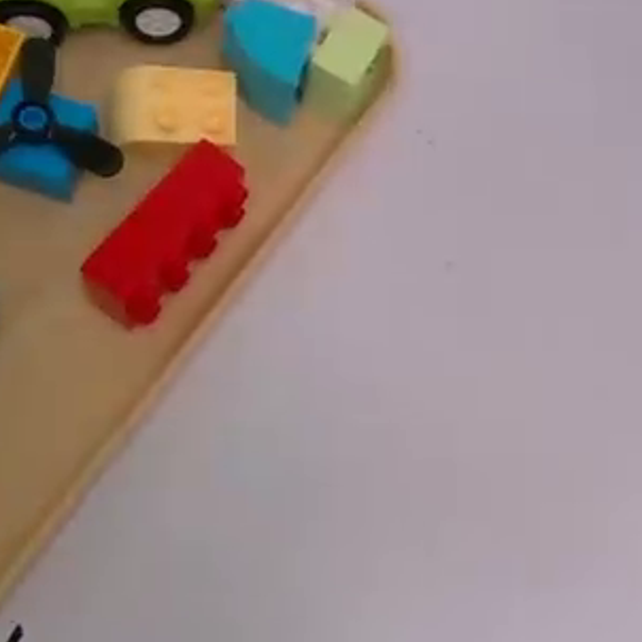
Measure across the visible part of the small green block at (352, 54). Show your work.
Real span ≈ 4.2 cm
Edge pixels: (323, 114), (371, 17)
Span in pixels = sqrt((371 - 323)^2 + (114 - 17)^2) = 108 px
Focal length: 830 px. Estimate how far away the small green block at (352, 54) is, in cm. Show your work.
Depth = focal length * real span / span in pixels = 830 * 4.2 / 108 = 32.3 cm
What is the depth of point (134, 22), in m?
0.319
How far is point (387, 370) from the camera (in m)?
0.315
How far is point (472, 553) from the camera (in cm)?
30.0
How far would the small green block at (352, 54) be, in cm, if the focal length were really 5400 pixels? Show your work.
Depth = focal length * real span / span in pixels = 5400 * 4.2 / 108 = 210.0 cm
